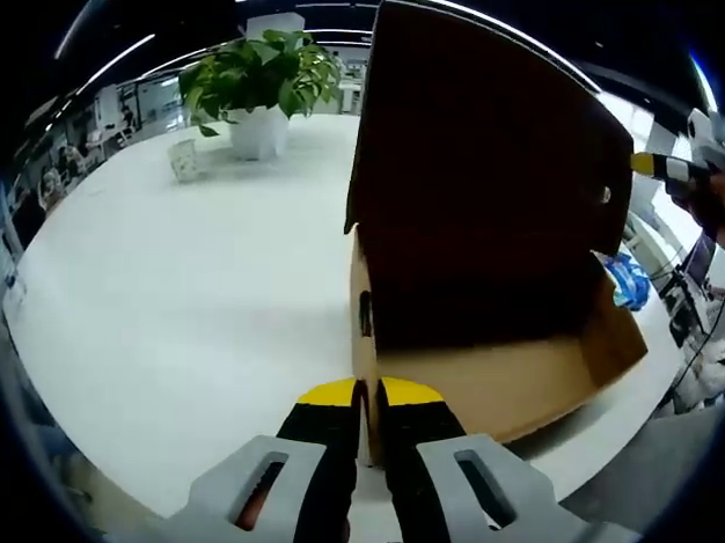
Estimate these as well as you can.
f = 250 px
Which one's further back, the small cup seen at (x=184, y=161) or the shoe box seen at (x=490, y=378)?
small cup

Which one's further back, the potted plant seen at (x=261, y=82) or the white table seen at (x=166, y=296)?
potted plant

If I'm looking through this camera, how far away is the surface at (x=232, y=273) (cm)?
24.7

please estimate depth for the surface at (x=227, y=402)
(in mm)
155

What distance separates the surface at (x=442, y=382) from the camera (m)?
0.165

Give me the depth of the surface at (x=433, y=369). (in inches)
6.8

